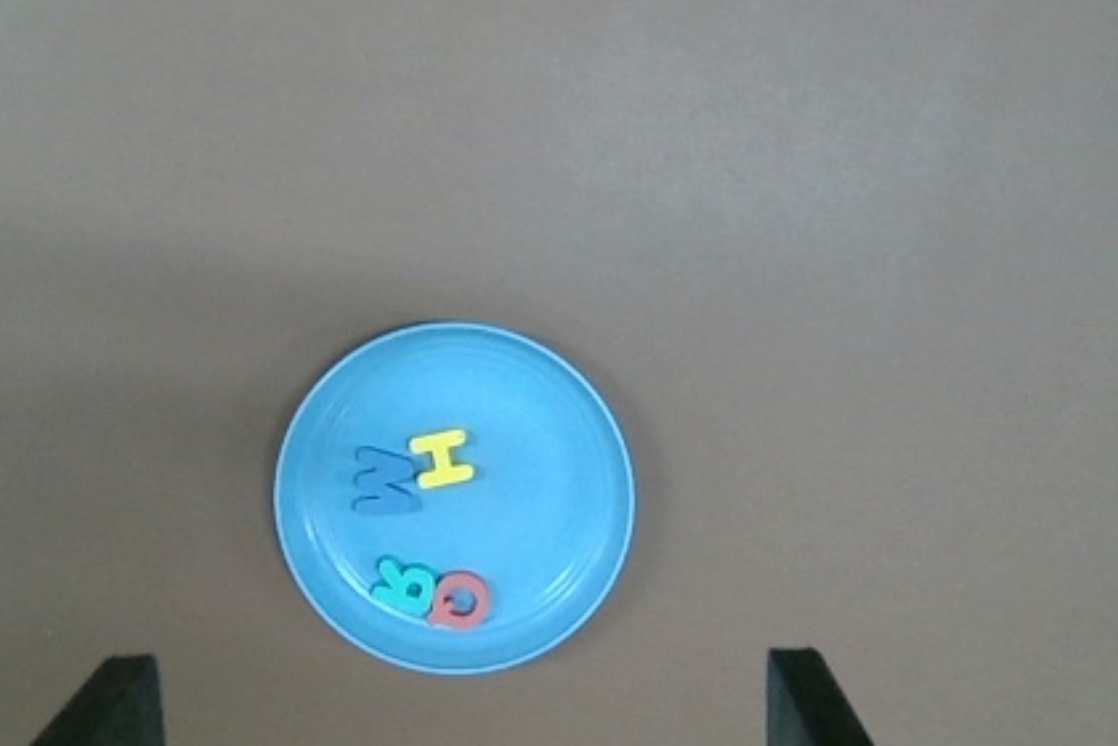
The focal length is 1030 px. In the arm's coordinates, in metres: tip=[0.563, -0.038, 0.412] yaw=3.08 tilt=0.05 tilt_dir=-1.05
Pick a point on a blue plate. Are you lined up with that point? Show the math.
Blue plate: pixel (455, 484)
Spot straight below the gripper: (527, 347)
Offset right in the picture ≈ -0.043 m
Offset up in the picture ≈ -0.080 m
Picture right, in the arm's axes = (cos(yaw), sin(yaw)) = (cos(3.08), sin(3.08)) = (-0.998, 0.062)
Picture up, in the arm's axes = (-sin(yaw), cos(yaw)) = (-0.062, -0.998)
Move = offset right * picture right + offset up * picture up = -0.043 * (-0.998, 0.062) + (-0.080) * (-0.062, -0.998) = (0.048, 0.077) m
Target = tip + move = (0.563, -0.038) + (0.048, 0.077) = (0.611, 0.039) m
Distance to move = sqrt(0.048^2 + 0.077^2) = 0.091 m
Lined up (within 0.02 m)? 0.091 >= 0.02, so no
